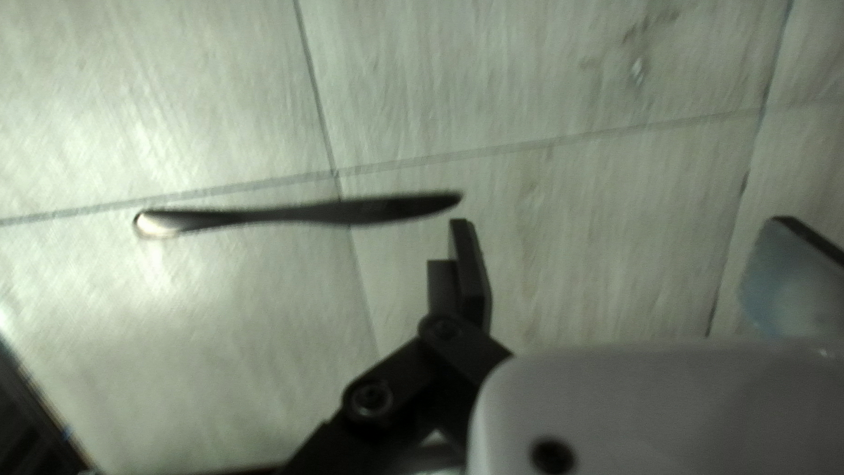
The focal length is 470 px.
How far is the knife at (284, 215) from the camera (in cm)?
35.2
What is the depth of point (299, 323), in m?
0.41
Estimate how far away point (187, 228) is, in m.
0.36
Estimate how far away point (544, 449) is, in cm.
7.0
